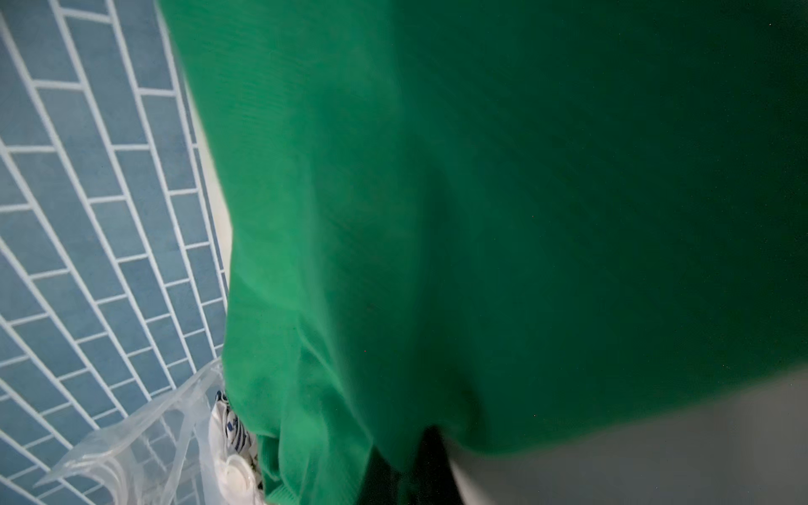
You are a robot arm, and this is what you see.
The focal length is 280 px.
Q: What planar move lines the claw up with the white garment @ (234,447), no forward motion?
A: left by 22.3 cm and down by 28.1 cm
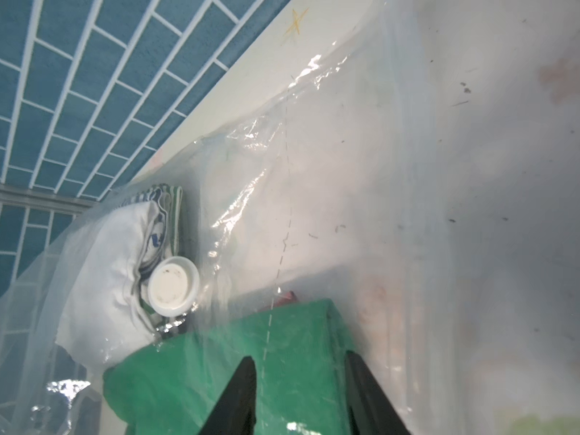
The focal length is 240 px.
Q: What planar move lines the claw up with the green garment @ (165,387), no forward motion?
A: left by 12.6 cm and down by 14.5 cm
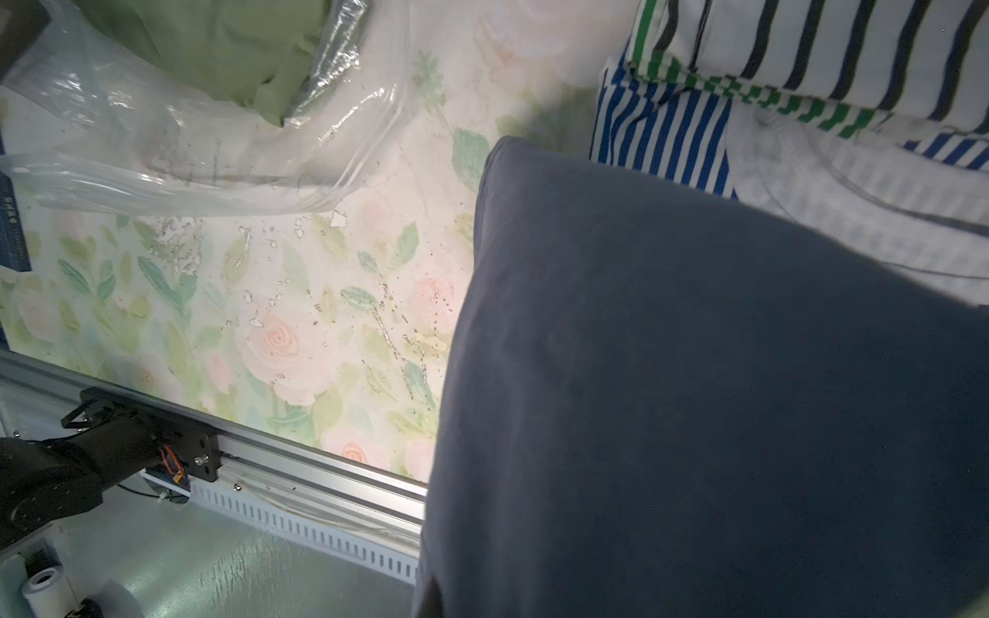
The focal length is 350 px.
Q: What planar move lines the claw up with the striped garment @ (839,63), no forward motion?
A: right by 14.2 cm and up by 11.2 cm
